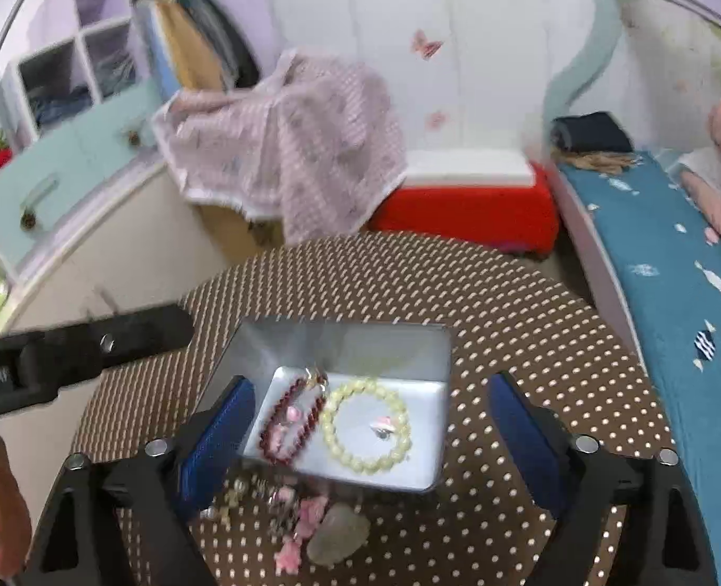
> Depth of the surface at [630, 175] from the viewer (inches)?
35.0 in
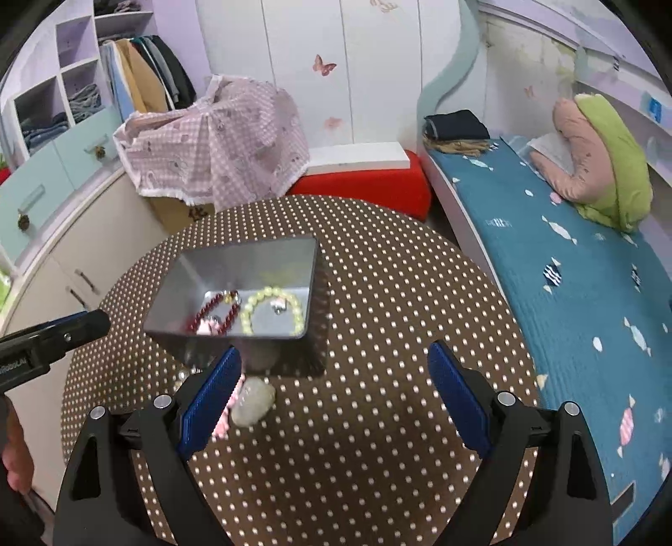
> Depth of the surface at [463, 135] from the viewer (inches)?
40.2 in
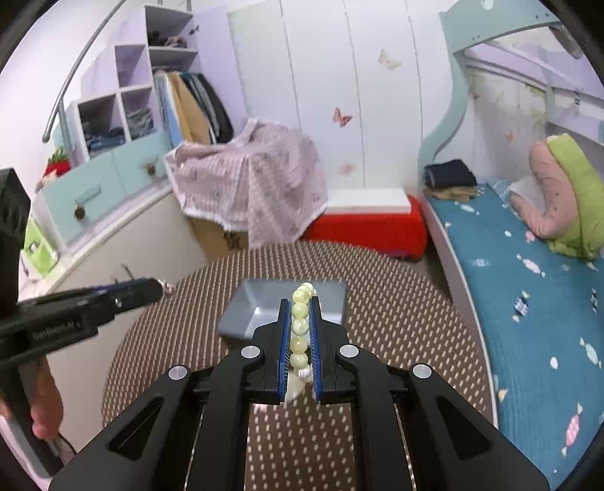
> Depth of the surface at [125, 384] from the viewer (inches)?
9.8 in
